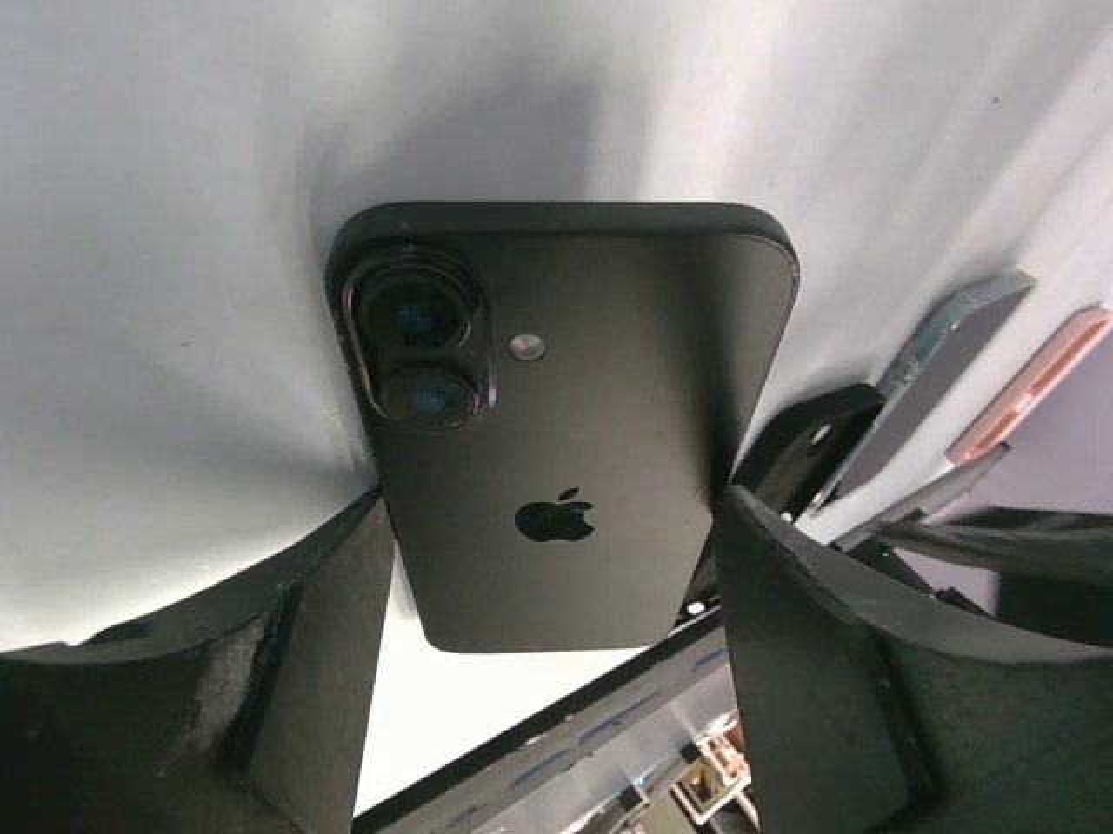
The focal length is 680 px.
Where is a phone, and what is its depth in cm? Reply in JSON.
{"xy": [559, 360], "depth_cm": 11.1}
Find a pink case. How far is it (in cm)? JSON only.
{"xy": [1087, 325], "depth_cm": 48.8}
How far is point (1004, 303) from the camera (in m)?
0.299
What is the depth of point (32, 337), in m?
0.084
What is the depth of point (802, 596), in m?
0.088
